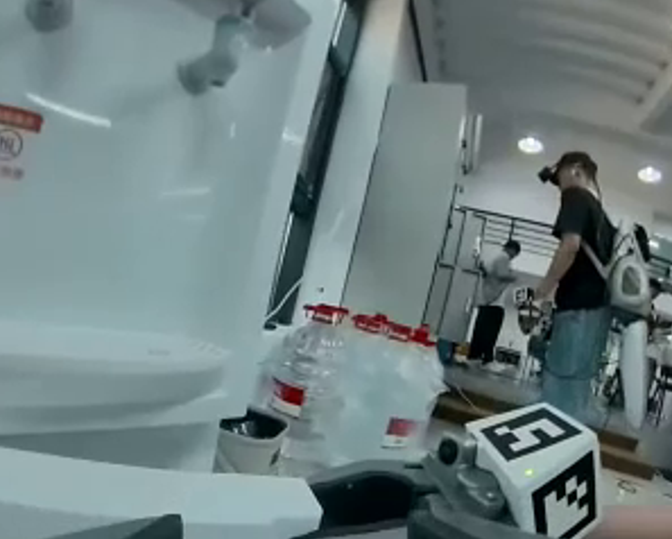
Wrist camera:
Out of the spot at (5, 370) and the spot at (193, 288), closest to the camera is the spot at (5, 370).
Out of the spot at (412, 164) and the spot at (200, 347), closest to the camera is the spot at (200, 347).
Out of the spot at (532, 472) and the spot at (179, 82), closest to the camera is the spot at (532, 472).
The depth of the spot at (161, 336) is 22.0 cm.
